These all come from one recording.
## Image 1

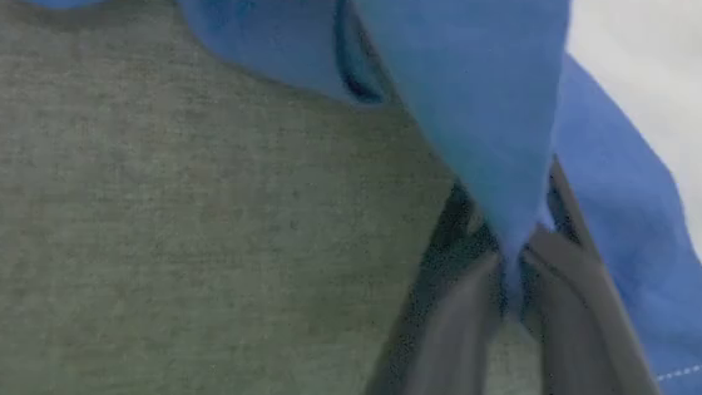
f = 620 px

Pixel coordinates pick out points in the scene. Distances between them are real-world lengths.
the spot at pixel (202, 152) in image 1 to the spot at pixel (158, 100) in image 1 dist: 1.2 cm
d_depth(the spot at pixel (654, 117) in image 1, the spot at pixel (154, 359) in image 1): 3.8 cm
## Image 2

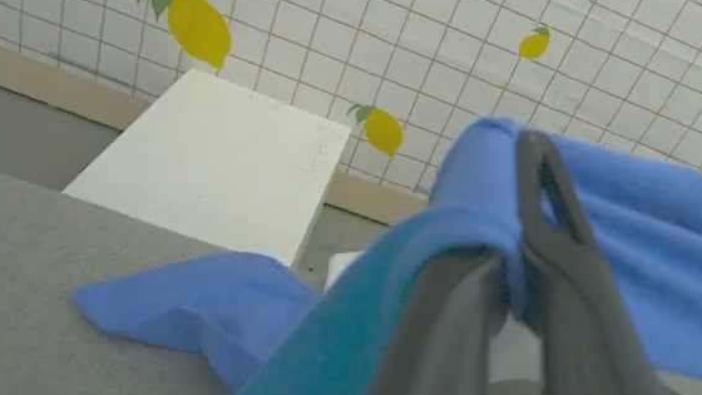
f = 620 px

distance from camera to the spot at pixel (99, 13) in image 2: 83.3 cm
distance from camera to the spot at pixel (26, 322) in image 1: 11.1 cm
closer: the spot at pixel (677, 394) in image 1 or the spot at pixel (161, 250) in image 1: The spot at pixel (161, 250) in image 1
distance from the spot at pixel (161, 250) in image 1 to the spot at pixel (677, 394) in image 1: 11.8 cm
